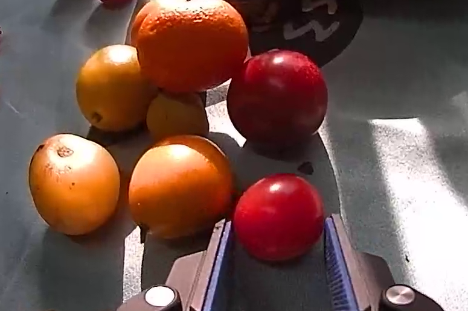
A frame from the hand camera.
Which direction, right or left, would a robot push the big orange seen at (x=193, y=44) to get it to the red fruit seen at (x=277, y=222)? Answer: Right.
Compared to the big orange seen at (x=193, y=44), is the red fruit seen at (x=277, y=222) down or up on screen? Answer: Down.
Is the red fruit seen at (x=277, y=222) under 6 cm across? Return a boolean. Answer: True
